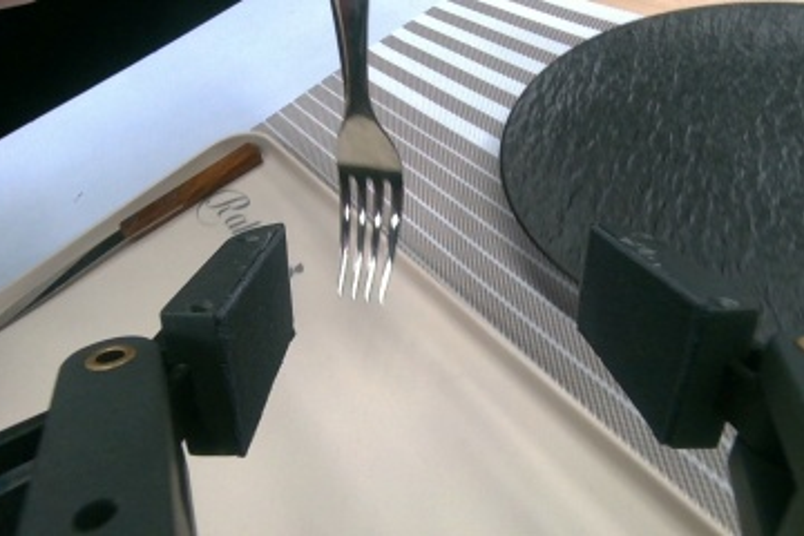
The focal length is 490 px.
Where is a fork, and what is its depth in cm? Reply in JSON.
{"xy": [367, 155], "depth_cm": 15.7}
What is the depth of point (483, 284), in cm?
23.0
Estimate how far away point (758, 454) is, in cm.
7.0
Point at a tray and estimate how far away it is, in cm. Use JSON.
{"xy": [423, 438], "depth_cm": 19.3}
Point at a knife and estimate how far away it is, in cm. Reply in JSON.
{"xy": [242, 159], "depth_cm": 31.2}
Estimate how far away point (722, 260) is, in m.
0.194
